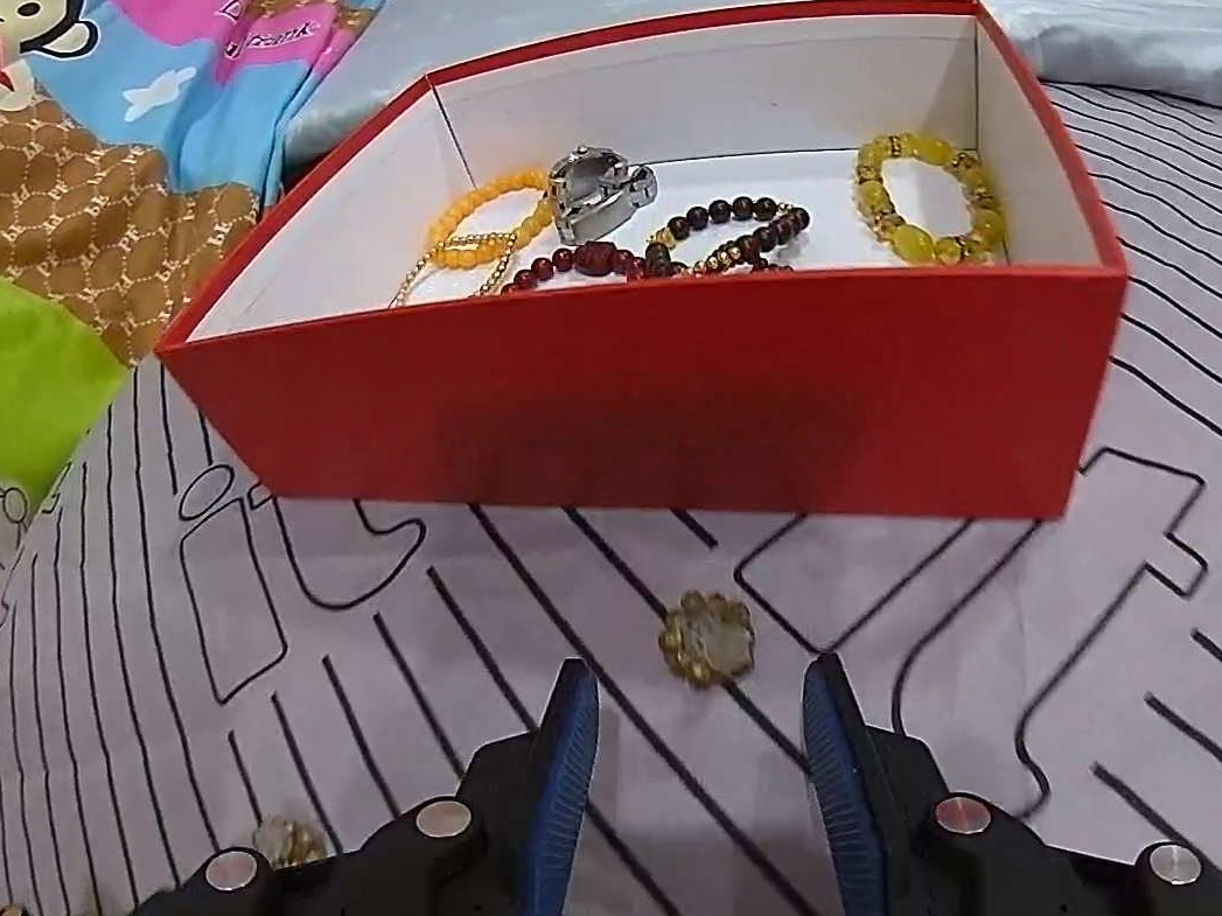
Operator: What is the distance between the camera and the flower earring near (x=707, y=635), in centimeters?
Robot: 14.1 centimeters.
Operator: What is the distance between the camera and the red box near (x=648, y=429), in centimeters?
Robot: 14.5 centimeters.
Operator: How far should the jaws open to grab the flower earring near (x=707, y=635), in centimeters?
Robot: 1.9 centimeters.
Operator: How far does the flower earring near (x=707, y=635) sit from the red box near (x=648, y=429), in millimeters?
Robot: 43 millimeters.
